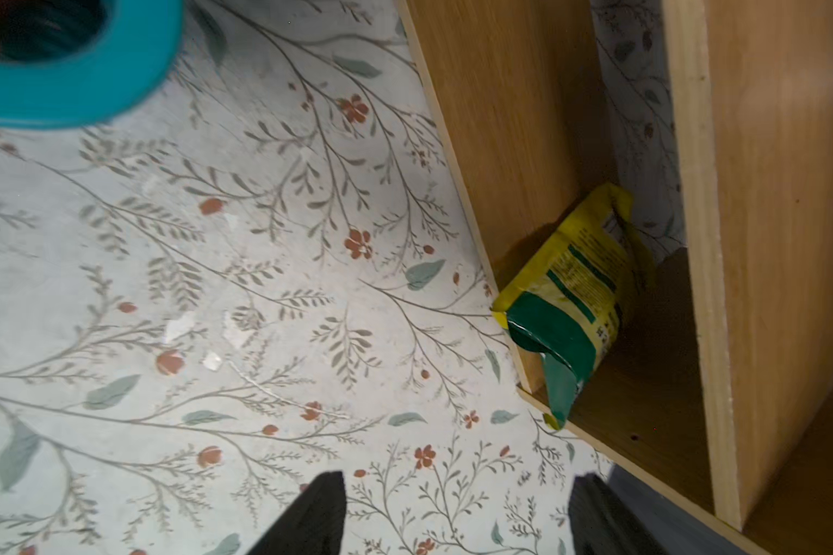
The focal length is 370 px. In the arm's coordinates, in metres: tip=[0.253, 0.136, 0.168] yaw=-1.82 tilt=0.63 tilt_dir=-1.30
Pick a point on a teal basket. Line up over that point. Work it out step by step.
Teal basket: pixel (69, 93)
Where the gripper would land: (329, 330)
Offset right in the picture: about -0.077 m
Offset up in the picture: about 0.092 m
Picture right, in the arm's axes = (cos(yaw), sin(yaw)) = (cos(-1.82), sin(-1.82)) = (-0.247, -0.969)
Picture up, in the arm's axes = (-sin(yaw), cos(yaw)) = (0.969, -0.247)
Move = offset right * picture right + offset up * picture up = -0.077 * (-0.247, -0.969) + 0.092 * (0.969, -0.247) = (0.108, 0.052) m
Goal = tip + move = (0.253, 0.136) + (0.108, 0.052) = (0.361, 0.188) m
Distance to move = sqrt(0.108^2 + 0.052^2) = 0.120 m
Lined up before moving (within 0.02 m)? 0.120 >= 0.02, so no
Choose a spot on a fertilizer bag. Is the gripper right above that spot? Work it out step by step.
Fertilizer bag: pixel (572, 297)
Where the gripper would land: (329, 330)
Offset right in the picture: about 0.155 m
Offset up in the picture: about 0.014 m
Picture right, in the arm's axes = (cos(yaw), sin(yaw)) = (cos(-1.82), sin(-1.82)) = (-0.247, -0.969)
Picture up, in the arm's axes = (-sin(yaw), cos(yaw)) = (0.969, -0.247)
Move = offset right * picture right + offset up * picture up = 0.155 * (-0.247, -0.969) + 0.014 * (0.969, -0.247) = (-0.025, -0.154) m
Goal = tip + move = (0.253, 0.136) + (-0.025, -0.154) = (0.228, -0.018) m
Distance to move = sqrt((-0.025)^2 + (-0.154)^2) = 0.156 m
Lined up (within 0.02 m)? 0.156 >= 0.02, so no
